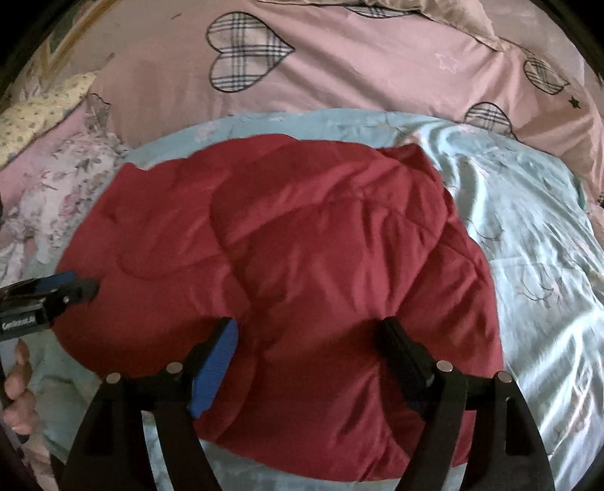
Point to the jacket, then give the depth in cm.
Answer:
(302,245), 14.0 cm

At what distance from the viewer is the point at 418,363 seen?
72 mm

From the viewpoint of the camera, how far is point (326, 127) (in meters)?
0.402

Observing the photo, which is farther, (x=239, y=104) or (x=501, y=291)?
(x=239, y=104)

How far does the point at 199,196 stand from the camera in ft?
0.621

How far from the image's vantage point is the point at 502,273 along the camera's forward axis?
0.612ft

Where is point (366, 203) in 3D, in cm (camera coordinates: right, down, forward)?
(4.4, -3.8, 15.9)

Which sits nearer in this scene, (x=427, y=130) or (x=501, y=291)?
(x=501, y=291)

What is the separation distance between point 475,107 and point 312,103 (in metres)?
0.388

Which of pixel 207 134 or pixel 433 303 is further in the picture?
pixel 207 134

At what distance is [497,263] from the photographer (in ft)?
0.644

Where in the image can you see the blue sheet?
(528, 245)

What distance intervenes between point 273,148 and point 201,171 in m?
0.081

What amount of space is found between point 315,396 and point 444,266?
10.6cm

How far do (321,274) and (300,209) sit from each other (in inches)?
2.17

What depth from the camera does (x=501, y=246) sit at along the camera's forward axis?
0.209 metres

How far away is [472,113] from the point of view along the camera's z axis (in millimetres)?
356

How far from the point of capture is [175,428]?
4.3 centimetres

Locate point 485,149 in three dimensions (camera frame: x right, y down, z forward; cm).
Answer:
(37.0, -21.9, 33.2)
